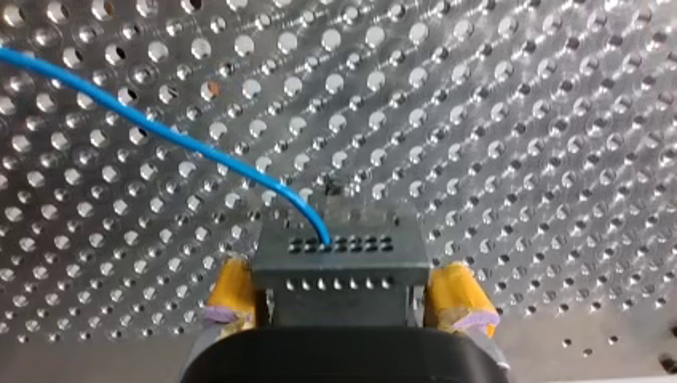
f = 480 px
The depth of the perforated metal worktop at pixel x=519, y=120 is 24.0 cm.
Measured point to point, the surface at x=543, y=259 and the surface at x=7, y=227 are 30.5 cm apart.
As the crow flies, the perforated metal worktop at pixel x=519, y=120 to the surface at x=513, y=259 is 8.5 cm.
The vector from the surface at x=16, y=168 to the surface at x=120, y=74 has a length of 8.0 cm.
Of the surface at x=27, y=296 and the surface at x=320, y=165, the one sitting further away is the surface at x=27, y=296.
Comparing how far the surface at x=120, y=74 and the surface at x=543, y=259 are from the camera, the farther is the surface at x=543, y=259.
